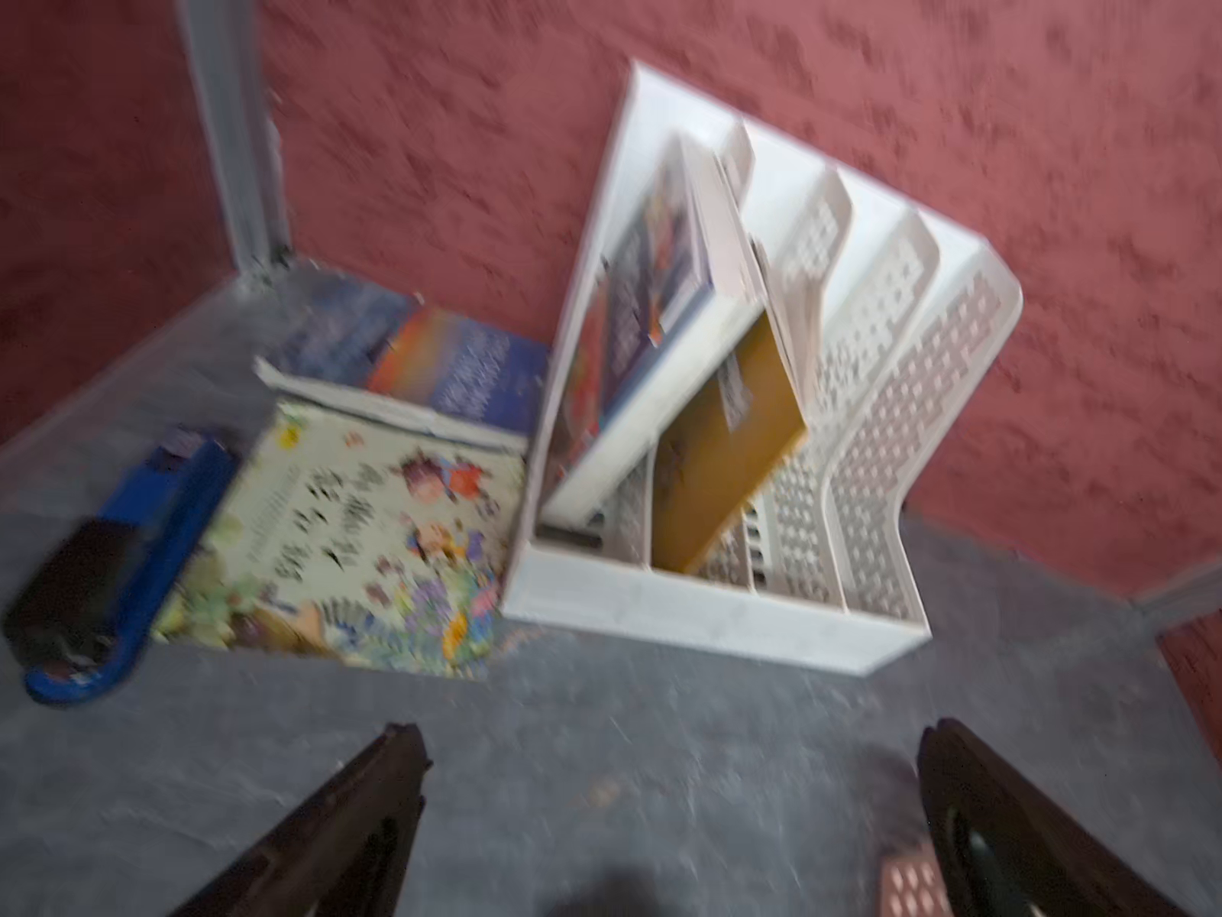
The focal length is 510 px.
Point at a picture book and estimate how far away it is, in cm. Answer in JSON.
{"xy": [354, 545], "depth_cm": 36.1}
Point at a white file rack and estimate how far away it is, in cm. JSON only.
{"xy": [813, 520], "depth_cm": 48.0}
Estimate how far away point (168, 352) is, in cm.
40.8
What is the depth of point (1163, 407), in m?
0.537
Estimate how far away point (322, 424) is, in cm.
39.8
